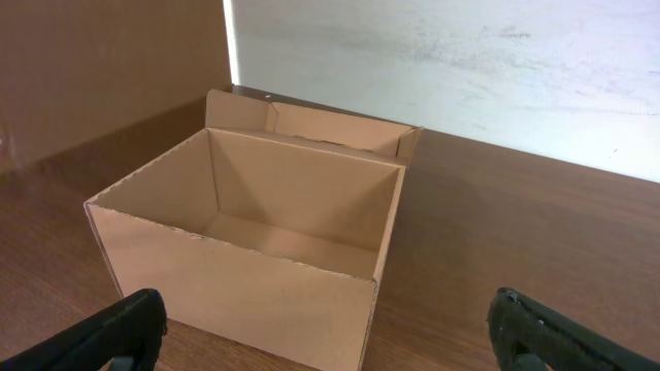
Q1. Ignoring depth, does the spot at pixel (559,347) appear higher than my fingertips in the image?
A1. no

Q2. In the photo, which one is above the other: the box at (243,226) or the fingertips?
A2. the box at (243,226)

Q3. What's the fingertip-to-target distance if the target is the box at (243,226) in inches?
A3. 10.9 inches

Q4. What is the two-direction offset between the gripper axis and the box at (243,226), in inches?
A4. left: 3.6 inches / down: 4.8 inches

